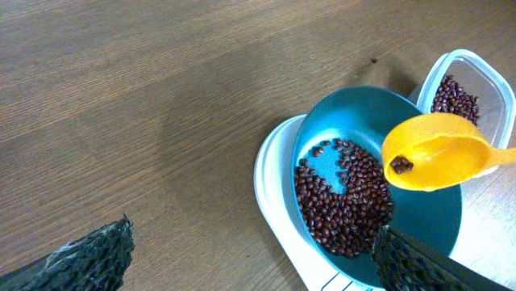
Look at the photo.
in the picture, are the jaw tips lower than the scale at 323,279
no

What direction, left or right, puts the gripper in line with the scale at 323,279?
right

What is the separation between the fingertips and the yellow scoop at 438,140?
0.159 m

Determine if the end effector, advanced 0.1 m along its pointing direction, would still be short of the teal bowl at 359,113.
yes

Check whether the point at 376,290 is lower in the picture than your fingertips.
yes

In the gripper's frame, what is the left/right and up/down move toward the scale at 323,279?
0.067 m right; 0.164 m down

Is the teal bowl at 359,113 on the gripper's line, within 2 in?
no

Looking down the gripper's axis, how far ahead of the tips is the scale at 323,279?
0.107 m

